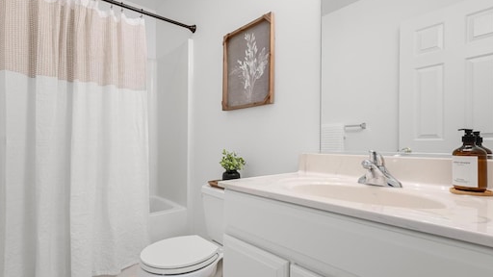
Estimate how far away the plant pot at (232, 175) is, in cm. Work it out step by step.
Endpoints: (222, 175), (240, 174)
Real size ≈ 11.3 cm
Size in the image = √((240 - 222)² + (175 - 174)²) = 18 px
Focal length ≈ 250 px
Depth = focal length · real size / size in the image = 250 · 11.3 / 18 = 156.9 cm
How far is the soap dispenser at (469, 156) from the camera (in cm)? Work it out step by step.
Endpoints: (469, 128), (469, 192)
Real size ≈ 19.1 cm
Size in the image = 192 - 128 = 64 px
Depth = focal length · real size / size in the image = 250 · 19.1 / 64 = 74.6 cm
